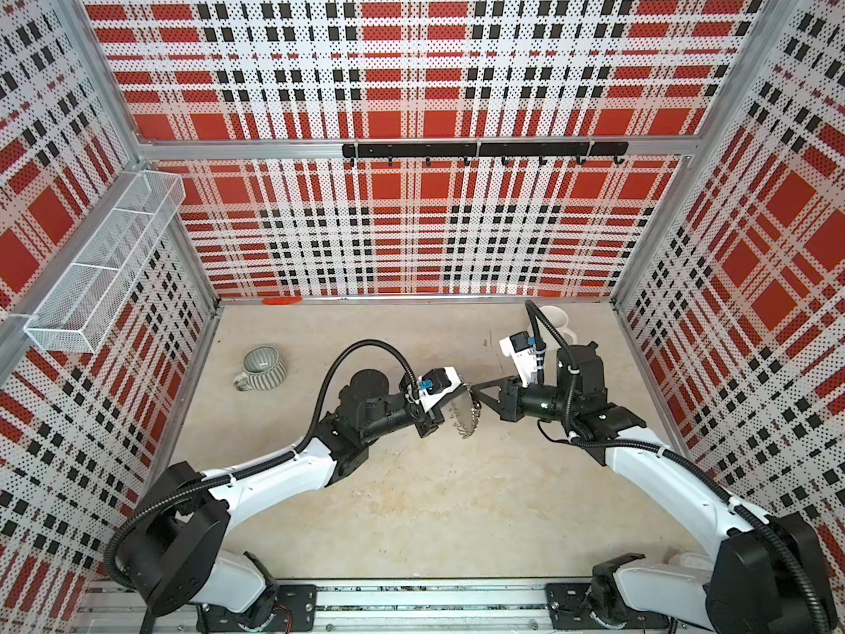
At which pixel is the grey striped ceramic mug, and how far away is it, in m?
(263, 366), 1.090 m
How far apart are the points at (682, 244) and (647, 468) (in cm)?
71.4
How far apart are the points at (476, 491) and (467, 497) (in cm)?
2.4
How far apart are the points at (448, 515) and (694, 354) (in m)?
0.664
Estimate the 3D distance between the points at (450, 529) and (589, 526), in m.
0.271
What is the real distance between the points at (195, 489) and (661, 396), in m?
1.087
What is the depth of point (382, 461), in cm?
92.8
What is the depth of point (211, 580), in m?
0.524
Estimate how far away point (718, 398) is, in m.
0.898
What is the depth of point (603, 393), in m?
0.646
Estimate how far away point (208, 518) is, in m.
0.432
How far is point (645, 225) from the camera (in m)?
1.097
